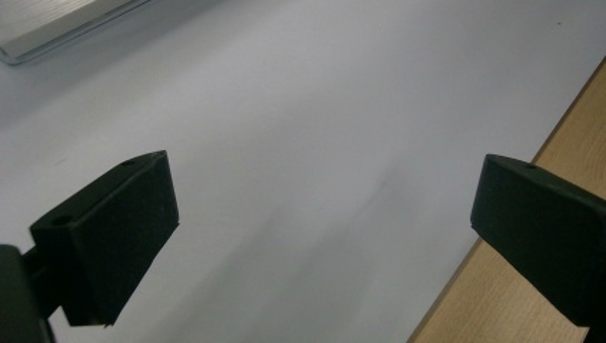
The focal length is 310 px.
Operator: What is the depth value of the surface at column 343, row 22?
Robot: Maybe 20.5 cm.
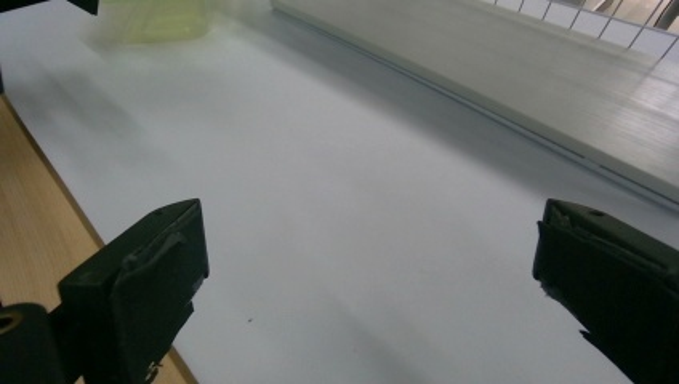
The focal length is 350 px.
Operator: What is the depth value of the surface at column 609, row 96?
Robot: Maybe 25.5 cm.
